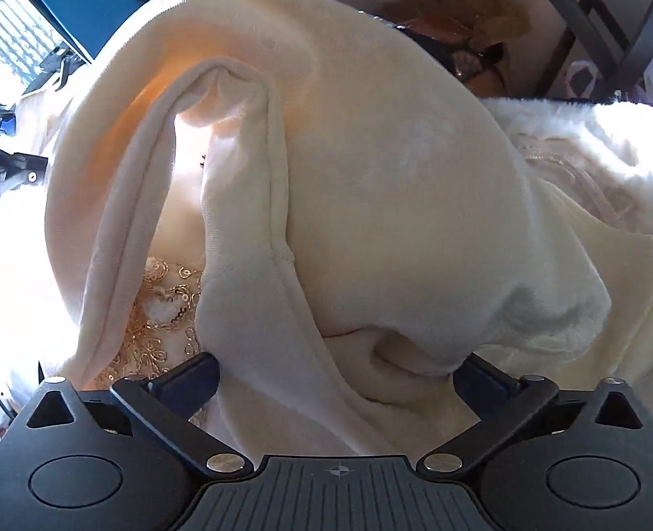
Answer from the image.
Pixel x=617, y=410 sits 6.2 centimetres from the camera.
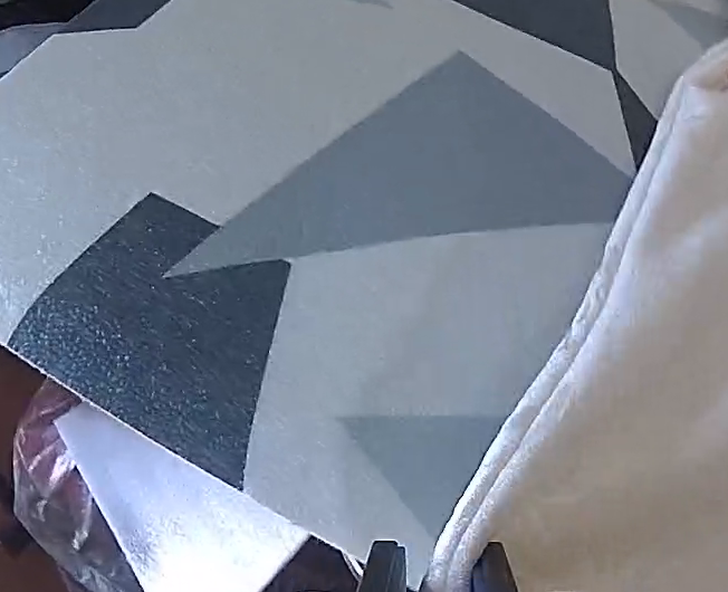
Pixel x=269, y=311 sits 23.6 centimetres from the camera.
